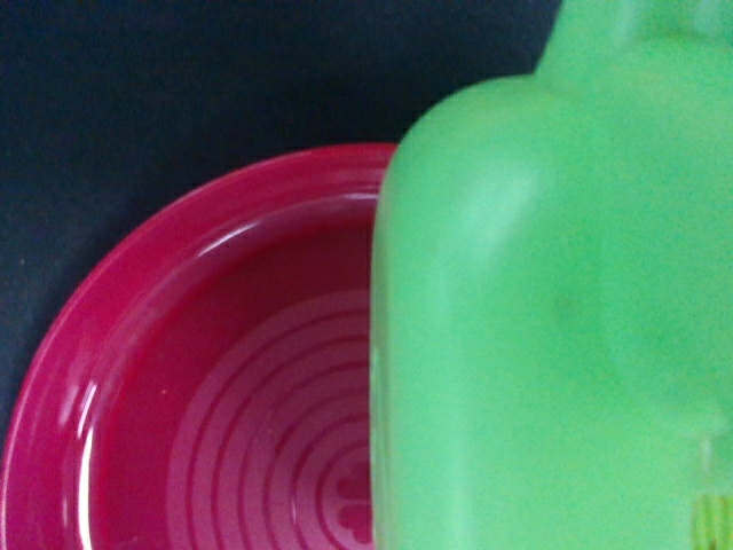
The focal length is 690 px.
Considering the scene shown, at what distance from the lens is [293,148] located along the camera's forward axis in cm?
19.1

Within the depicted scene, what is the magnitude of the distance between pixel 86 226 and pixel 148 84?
0.04 meters

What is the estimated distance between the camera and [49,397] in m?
0.18

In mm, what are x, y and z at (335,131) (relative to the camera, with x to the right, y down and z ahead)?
(-9, -40, 190)

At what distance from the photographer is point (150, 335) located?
18.5 centimetres

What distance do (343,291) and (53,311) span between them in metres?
0.08

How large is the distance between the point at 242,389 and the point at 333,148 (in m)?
0.07

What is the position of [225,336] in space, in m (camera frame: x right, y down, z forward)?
(-0.039, 0.016, 0.188)

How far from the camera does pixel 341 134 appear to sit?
190 mm

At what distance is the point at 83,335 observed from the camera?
0.581ft

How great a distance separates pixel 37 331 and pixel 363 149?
10.2 cm

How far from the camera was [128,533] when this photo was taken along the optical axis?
187mm

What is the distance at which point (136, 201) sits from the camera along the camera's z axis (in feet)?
0.63

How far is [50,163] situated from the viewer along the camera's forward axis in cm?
19.2

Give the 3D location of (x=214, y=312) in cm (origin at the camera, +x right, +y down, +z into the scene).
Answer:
(-4.1, 1.0, 18.7)

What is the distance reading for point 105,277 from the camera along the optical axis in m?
0.17

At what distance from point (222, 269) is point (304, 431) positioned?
1.91 inches

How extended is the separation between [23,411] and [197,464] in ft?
0.15
